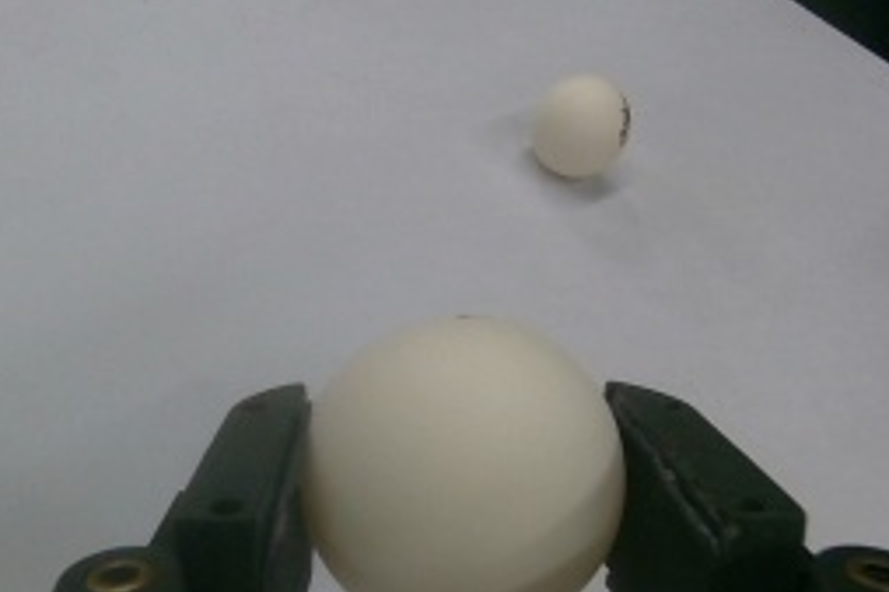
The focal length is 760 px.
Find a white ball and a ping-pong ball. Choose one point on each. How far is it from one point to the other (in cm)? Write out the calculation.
White ball: pixel (579, 134), depth: about 29.6 cm
Ping-pong ball: pixel (460, 453), depth: about 7.5 cm
Difference in the image plane: about 12.9 cm
Depth difference = 29.6 - 7.5 = 22.1 cm
Distance = sqrt(difference in the image plane^2 + depth difference^2) = sqrt(12.9^2 + 22.1^2) = 25.6 cm
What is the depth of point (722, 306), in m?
0.295
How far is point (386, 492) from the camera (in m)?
0.082
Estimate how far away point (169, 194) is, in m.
0.265
